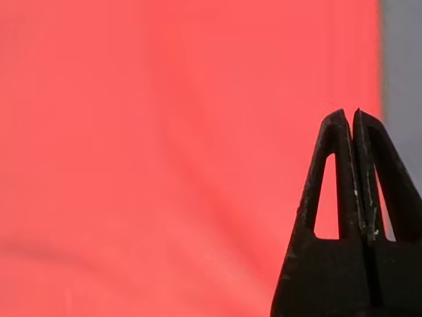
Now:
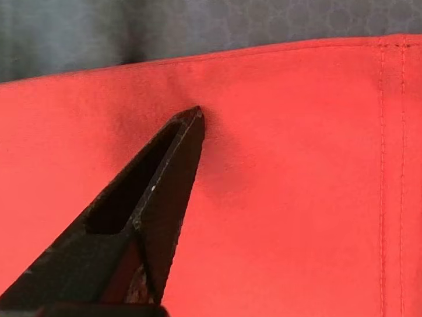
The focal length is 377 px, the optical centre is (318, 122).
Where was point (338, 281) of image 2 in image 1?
[299, 49]
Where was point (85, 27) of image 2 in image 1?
out of view
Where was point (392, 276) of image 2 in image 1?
[337, 46]
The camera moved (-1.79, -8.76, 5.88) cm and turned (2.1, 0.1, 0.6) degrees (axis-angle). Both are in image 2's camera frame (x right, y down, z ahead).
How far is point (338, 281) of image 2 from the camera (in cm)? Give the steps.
Same point in image 1: (299, 49)
Lens distortion: small
Corrected for the turn = (299, 49) rotated by (-2.1, -0.1, -0.6) degrees = (298, 63)
Shift in y = 63 - 281 = -218 px
Pixels from centre = 63 - 122 = -59 px
Depth = (focal length · move down - pixels from centre · move ahead) / shift = (377 · (-8.76) - (-59) · 5.88) / (-218) = (-3302.52 - (-346.92)) / (-218) = -2955.6 / (-218) = 13.6 cm
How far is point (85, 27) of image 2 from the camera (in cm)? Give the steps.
Same point in image 1: out of view, so can't triangulate
Depth ≈ 11.2 cm
